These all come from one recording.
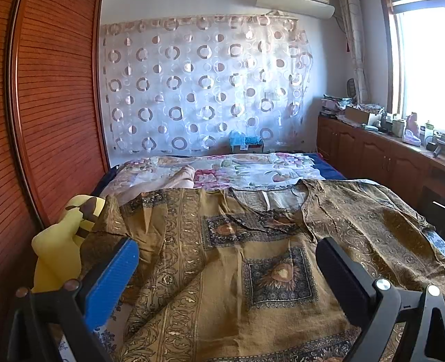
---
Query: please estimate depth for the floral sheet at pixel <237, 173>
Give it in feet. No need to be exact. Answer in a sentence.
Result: The camera's distance to the floral sheet at pixel <237, 173> comes out to 4 feet.
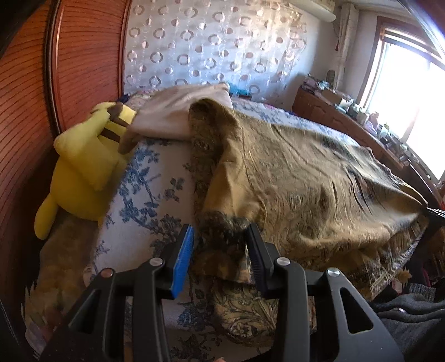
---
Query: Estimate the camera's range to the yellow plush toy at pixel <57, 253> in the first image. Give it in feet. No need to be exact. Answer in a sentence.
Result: Measured from the camera, the yellow plush toy at pixel <57, 253> in the first image is 1 foot away.
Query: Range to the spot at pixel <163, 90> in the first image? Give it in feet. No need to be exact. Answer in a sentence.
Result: Relative to the camera, the spot at pixel <163, 90> in the first image sits at a depth of 6 feet.
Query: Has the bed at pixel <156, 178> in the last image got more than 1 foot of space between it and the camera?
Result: No
